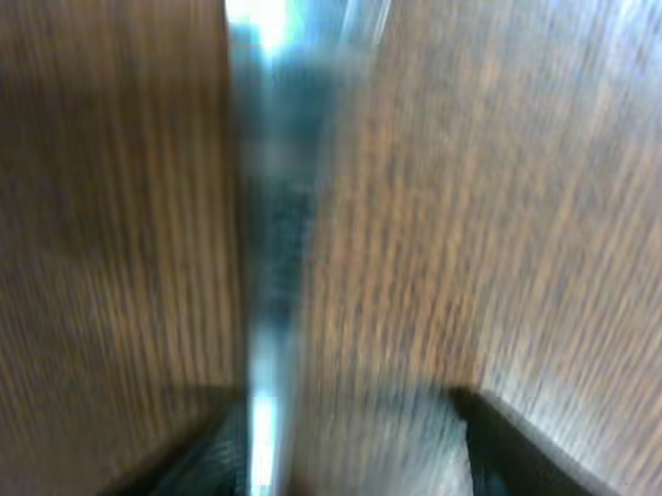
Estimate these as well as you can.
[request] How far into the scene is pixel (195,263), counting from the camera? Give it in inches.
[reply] 3.3 inches or so.
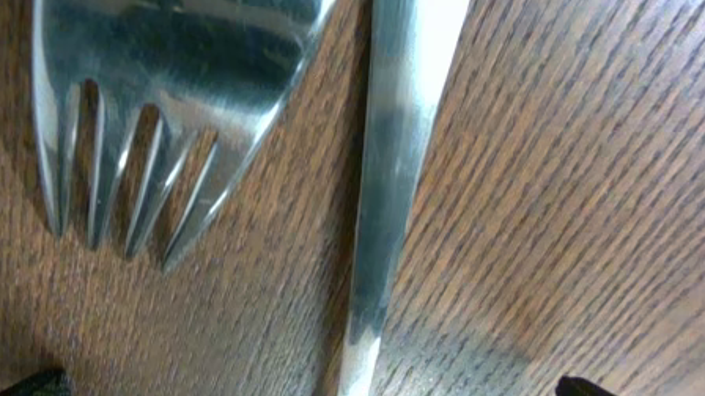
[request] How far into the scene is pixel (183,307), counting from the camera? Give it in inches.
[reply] 3.4 inches or so.
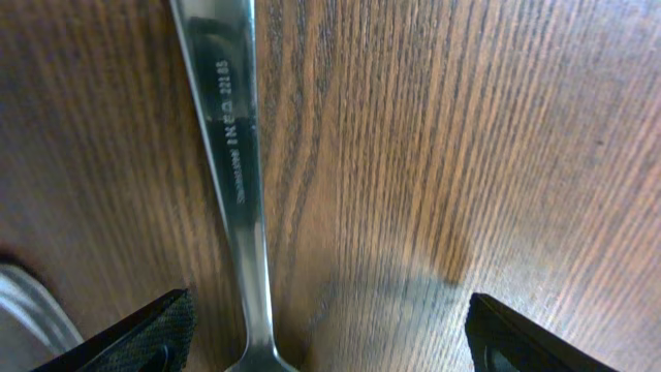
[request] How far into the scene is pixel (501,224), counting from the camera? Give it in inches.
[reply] 3.5 inches or so.
